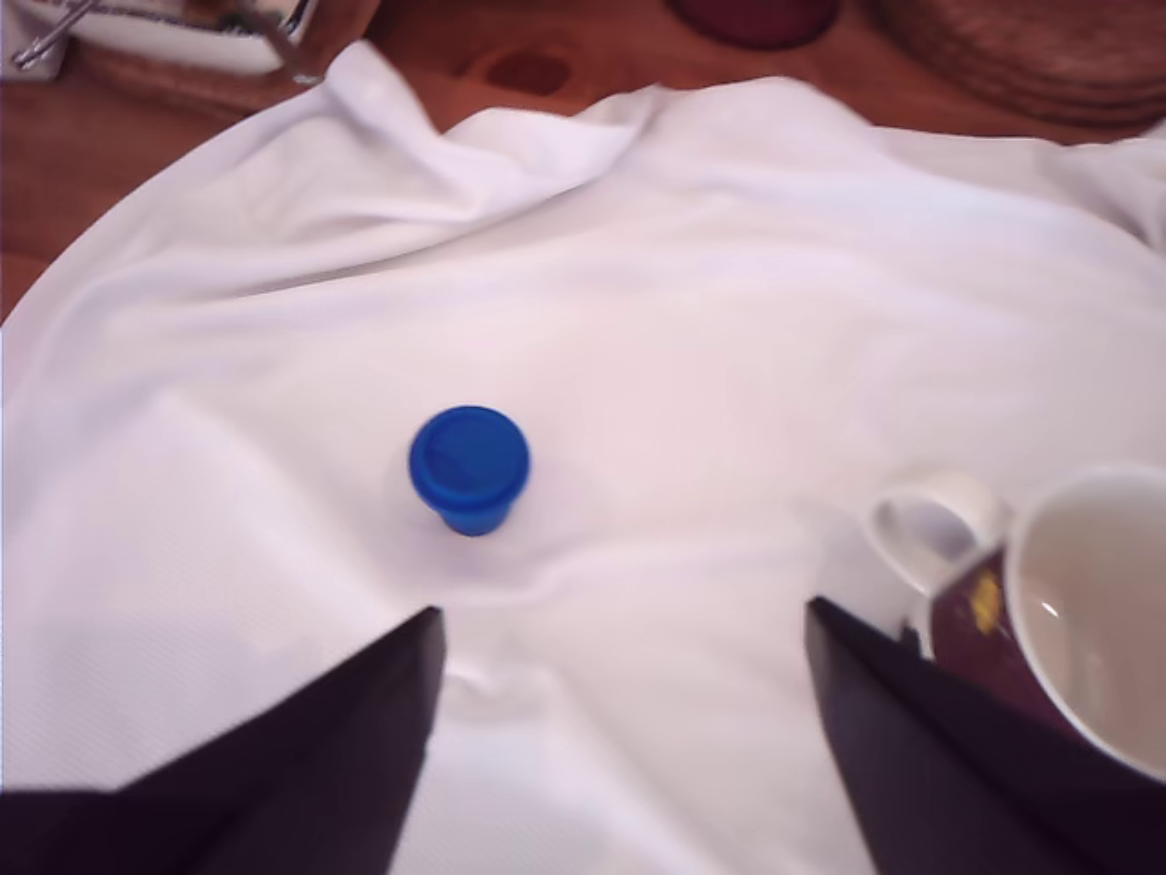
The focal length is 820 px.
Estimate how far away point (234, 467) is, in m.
0.298
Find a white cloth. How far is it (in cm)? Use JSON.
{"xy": [693, 365], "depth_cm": 33.3}
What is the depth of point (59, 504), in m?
0.287
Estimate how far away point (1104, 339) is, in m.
0.357
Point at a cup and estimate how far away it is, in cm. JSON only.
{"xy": [1066, 629], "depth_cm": 28.0}
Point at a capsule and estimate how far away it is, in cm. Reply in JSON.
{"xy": [470, 465], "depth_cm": 26.8}
